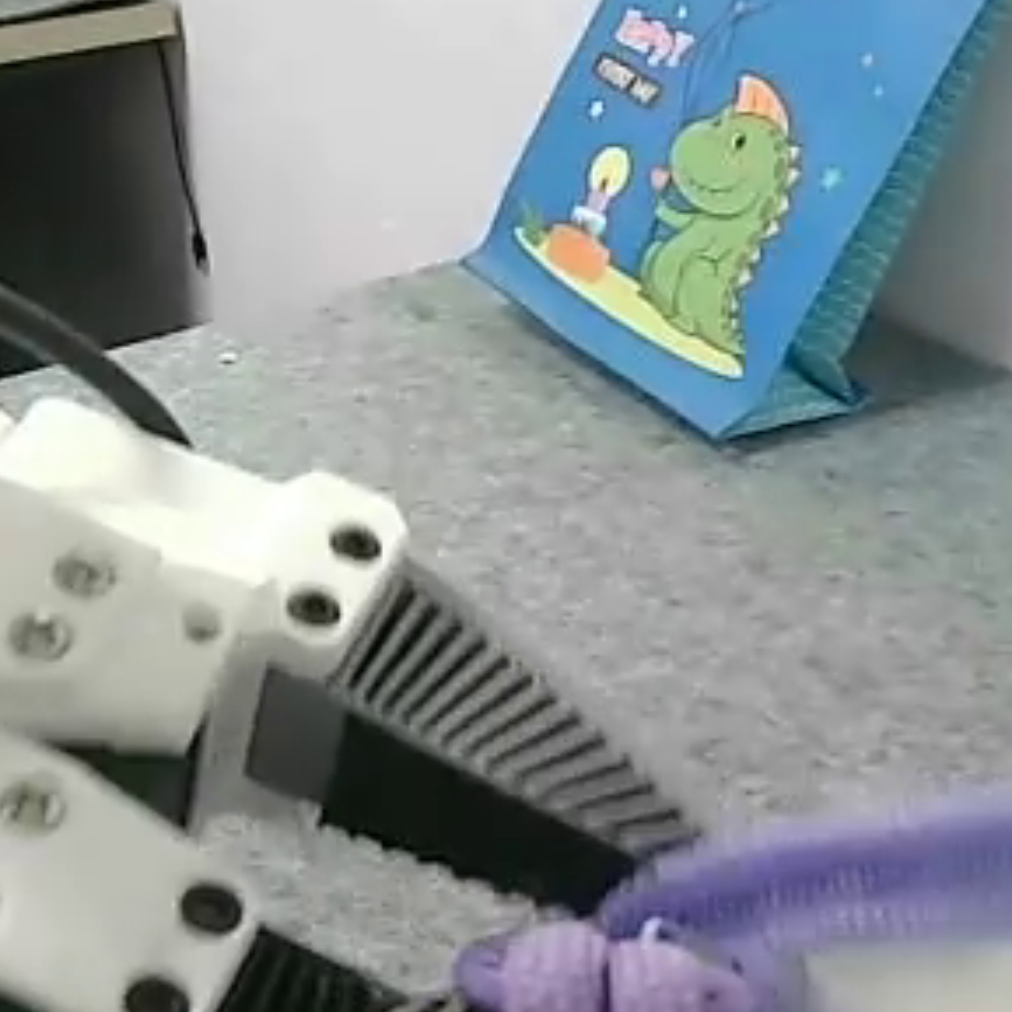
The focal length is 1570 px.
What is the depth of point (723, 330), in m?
0.625
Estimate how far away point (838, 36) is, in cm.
60.8
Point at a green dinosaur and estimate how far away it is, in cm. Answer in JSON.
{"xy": [726, 155], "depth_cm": 63.5}
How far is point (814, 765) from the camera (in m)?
0.466
